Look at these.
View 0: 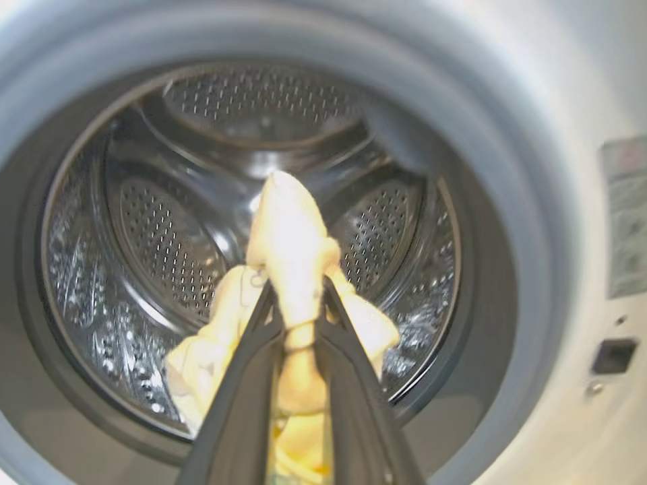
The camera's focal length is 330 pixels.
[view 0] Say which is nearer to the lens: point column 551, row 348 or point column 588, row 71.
point column 588, row 71
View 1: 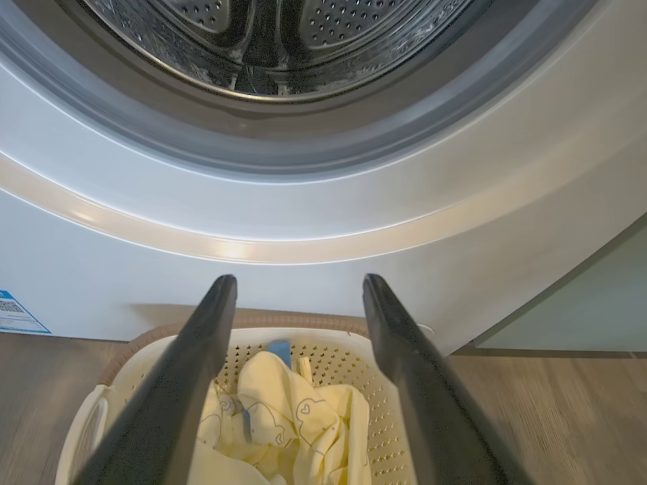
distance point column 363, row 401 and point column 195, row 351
30.7 cm
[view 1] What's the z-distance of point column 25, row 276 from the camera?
28.5 cm
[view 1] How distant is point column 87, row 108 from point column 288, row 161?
12.1 cm
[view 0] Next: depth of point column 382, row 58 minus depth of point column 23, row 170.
-2.1 cm
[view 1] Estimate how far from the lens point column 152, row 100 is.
18.9 cm
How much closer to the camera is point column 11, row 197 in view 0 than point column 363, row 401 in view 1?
19.6 cm
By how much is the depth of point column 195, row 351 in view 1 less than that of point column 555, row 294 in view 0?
8.7 cm
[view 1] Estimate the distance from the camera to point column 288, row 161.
21.6 cm
